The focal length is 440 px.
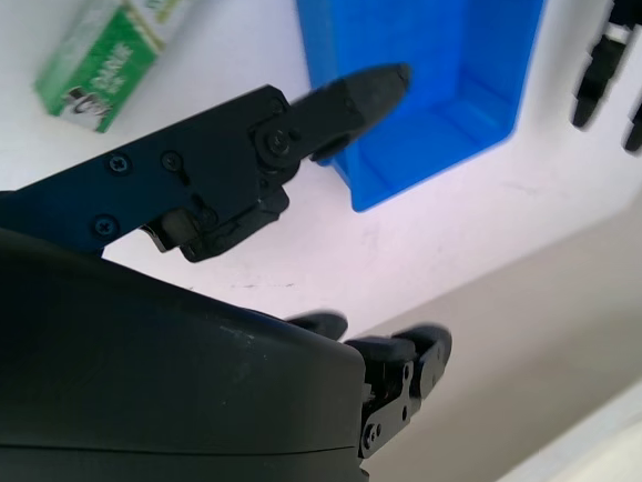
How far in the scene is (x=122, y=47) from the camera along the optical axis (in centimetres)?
25.7

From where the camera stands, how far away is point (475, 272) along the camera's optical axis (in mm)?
704

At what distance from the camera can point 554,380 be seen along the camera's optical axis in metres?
0.639

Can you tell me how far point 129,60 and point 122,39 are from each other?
1.2 centimetres

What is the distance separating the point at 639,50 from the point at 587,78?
0.579 feet

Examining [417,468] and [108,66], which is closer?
[108,66]

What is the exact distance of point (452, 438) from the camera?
582 millimetres

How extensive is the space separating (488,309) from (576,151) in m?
0.271

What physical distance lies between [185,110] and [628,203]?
34.79 inches

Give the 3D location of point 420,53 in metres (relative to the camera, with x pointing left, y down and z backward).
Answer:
(-0.087, -0.162, -0.374)

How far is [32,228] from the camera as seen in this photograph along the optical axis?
64mm

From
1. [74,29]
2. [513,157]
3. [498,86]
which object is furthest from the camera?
[513,157]

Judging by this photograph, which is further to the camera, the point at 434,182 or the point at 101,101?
the point at 434,182

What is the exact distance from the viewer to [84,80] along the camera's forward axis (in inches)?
10.12

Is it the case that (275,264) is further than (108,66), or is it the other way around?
(275,264)

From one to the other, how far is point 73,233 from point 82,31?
0.238 metres

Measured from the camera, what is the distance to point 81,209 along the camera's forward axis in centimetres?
6.8

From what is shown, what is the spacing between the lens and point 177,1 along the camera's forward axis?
25.7 cm

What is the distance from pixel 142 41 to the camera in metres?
0.260

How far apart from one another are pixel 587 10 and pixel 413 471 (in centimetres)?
56.9

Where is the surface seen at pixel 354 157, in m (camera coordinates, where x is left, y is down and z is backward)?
(-0.024, -0.061, -0.316)

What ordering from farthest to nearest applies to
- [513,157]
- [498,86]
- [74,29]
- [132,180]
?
[513,157] > [498,86] > [74,29] > [132,180]

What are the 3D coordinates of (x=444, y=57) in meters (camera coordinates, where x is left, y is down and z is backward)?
(-0.111, -0.166, -0.388)
